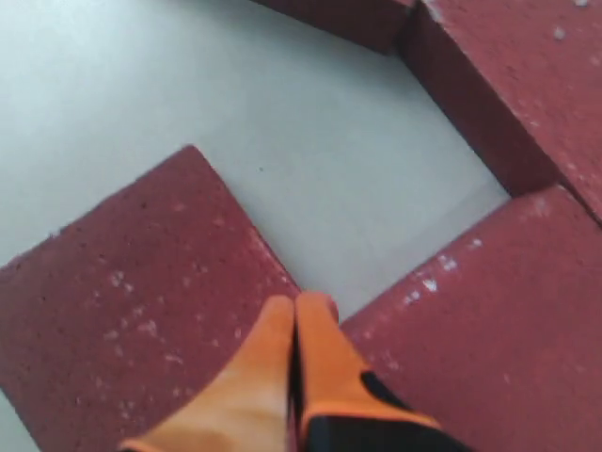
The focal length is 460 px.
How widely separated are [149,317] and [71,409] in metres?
0.04

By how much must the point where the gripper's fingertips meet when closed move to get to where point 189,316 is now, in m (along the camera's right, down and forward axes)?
(-0.044, 0.012, 0.066)

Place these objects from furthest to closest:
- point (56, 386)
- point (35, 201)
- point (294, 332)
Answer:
point (35, 201)
point (56, 386)
point (294, 332)

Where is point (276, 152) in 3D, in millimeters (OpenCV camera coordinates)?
(-13, -30, 253)

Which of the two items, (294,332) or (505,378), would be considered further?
(505,378)

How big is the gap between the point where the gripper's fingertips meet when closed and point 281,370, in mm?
39

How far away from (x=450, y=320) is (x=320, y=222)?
0.275 ft

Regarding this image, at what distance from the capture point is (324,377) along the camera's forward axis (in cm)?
7.9

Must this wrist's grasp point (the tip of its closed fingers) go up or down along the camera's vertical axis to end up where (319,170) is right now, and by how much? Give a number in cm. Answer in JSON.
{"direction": "up", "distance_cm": 5.1}

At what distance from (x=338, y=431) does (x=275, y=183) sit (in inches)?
7.60

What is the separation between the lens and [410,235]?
0.817 feet

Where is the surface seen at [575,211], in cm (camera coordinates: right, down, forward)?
(11.9, 0.2, 20.3)

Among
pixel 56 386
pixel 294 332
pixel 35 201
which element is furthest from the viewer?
pixel 35 201

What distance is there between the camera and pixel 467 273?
19.9 cm

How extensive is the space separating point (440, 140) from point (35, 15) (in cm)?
23.3

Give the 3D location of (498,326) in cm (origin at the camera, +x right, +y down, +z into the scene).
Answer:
(8.3, 5.0, 19.6)

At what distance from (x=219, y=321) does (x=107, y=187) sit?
106 mm

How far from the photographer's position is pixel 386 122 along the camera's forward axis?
257 millimetres

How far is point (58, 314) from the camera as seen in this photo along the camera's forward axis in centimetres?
18.6

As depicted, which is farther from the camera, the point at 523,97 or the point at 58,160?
the point at 58,160

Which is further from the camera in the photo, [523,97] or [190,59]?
[190,59]

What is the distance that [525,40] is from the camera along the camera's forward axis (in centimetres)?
21.3

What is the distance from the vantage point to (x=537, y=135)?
207 mm

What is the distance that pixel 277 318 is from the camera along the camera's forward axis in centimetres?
10.0

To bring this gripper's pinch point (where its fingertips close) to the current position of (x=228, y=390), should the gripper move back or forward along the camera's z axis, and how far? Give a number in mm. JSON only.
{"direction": "back", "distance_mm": 46}

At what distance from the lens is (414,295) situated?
7.77 inches

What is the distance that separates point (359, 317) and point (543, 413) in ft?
0.27
